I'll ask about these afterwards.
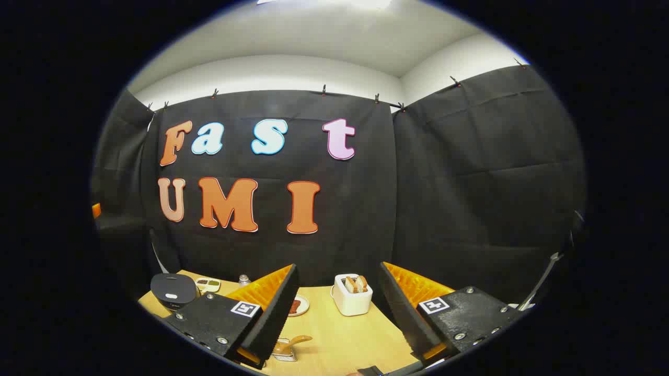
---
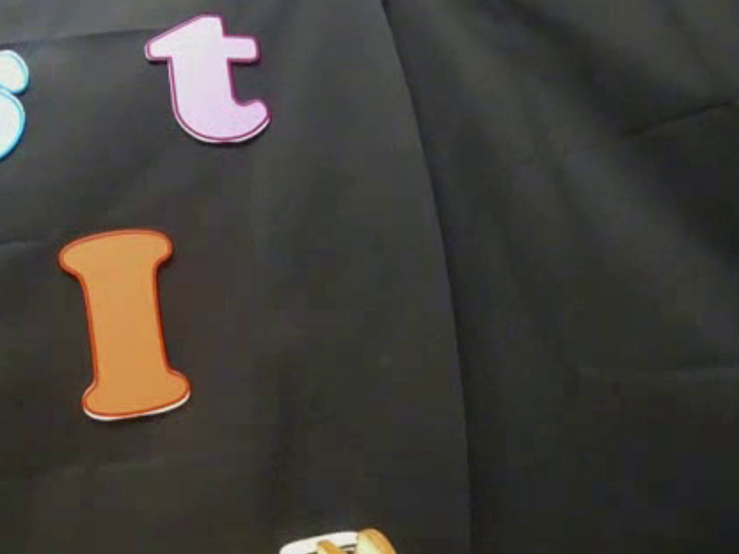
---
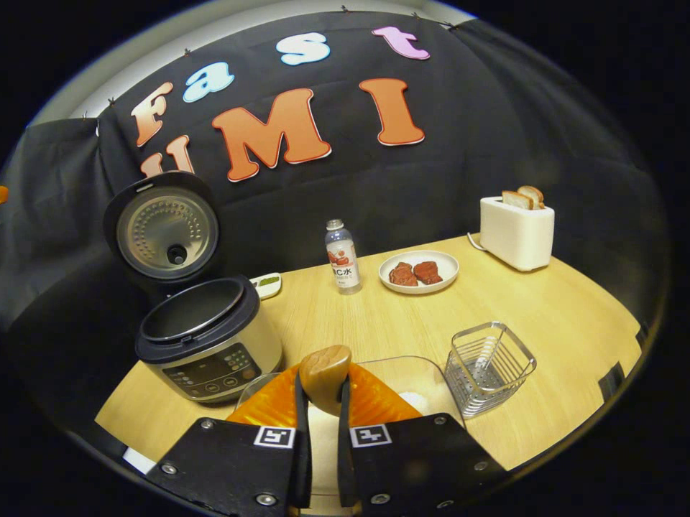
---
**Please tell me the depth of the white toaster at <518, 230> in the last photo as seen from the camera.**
~40.5 cm

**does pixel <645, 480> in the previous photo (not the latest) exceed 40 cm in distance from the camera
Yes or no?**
Yes

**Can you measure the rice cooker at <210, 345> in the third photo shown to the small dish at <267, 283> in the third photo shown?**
~47.7 cm

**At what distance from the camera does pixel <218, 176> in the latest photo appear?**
~62.4 cm

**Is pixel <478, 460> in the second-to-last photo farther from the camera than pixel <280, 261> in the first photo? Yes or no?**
Yes

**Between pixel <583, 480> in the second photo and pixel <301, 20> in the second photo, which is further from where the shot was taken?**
Pixel <301, 20> in the second photo

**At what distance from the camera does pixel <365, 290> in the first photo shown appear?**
~52.0 cm

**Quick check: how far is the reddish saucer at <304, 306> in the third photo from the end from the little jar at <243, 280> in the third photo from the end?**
~28.7 cm

